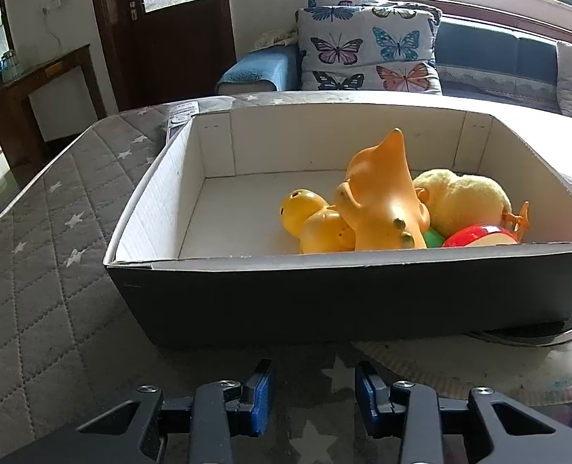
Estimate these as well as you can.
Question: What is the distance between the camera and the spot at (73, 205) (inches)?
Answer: 14.0 in

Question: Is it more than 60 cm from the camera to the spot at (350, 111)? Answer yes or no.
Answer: no

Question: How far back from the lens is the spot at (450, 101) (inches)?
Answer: 19.3 in

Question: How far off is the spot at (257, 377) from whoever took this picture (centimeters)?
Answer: 11.3 cm

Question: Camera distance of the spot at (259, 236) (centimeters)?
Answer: 26.4 cm

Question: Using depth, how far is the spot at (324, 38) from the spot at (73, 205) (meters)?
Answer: 1.388 m

